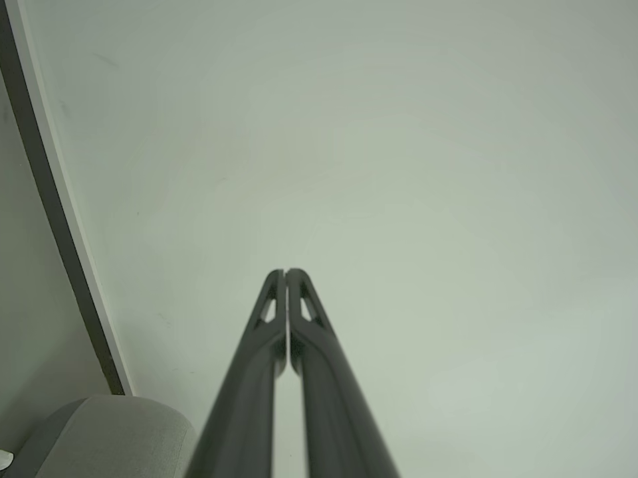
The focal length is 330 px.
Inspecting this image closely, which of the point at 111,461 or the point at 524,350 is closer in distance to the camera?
the point at 111,461

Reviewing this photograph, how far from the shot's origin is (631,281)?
780 millimetres

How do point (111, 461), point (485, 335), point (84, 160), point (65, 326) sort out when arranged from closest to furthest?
point (111, 461) < point (84, 160) < point (65, 326) < point (485, 335)

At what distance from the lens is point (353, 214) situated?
2.202ft

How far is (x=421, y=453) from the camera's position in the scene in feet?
3.507

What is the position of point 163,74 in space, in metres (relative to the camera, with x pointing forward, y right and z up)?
(0.524, -0.262, 0.280)

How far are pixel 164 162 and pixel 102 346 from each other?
0.551m

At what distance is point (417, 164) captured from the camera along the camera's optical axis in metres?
0.637

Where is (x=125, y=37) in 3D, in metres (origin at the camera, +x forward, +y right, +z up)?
(0.493, -0.313, 0.330)

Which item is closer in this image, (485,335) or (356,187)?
(356,187)

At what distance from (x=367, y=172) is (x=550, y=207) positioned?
14.89 inches

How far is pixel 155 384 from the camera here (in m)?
0.858

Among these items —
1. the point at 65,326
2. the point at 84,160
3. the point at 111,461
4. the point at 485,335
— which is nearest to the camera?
the point at 111,461

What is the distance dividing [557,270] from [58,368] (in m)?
1.137

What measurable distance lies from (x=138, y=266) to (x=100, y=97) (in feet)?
1.152

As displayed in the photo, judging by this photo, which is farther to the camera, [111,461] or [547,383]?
[547,383]

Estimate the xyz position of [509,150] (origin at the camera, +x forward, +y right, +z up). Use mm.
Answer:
(635, 346, 162)

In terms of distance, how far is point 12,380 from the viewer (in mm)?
512

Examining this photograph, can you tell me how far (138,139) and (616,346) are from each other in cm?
123.1

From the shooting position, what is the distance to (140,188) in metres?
0.606

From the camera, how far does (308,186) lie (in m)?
0.637

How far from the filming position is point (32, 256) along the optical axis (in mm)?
570

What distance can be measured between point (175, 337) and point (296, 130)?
0.590 meters
